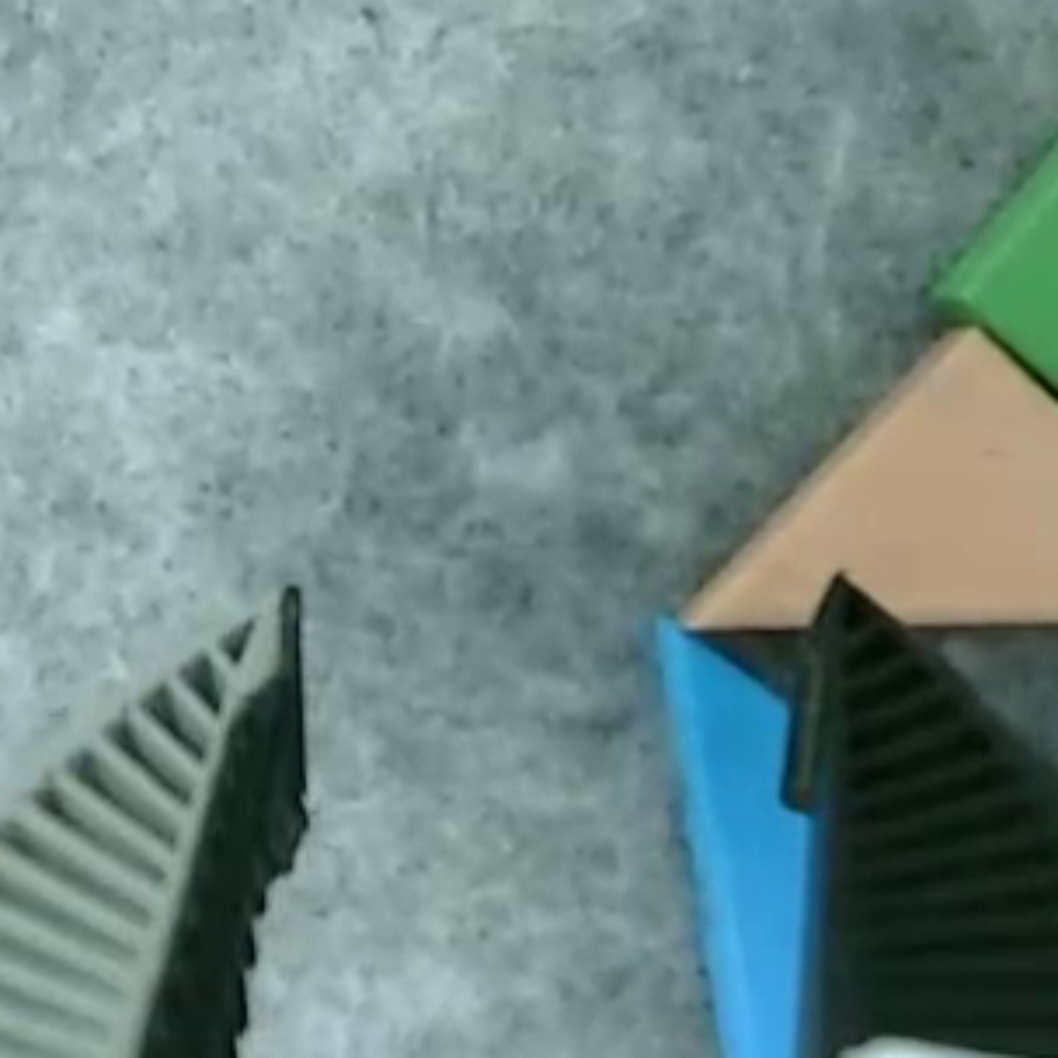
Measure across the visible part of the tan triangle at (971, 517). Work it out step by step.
Actual size ≈ 2.4 cm
Endpoints: (968, 328), (974, 624)
Size in the image = √((974 - 968)² + (624 - 328)²) = 296 px
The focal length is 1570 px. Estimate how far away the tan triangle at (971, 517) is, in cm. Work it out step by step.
Distance = focal length × actual size / size in the image = 1570 × 2.4 / 296 = 12.7 cm
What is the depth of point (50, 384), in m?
0.137
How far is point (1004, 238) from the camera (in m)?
0.128
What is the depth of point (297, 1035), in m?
0.140
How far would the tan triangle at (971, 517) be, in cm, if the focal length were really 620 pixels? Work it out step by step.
Distance = focal length × actual size / size in the image = 620 × 2.4 / 296 = 5.0 cm
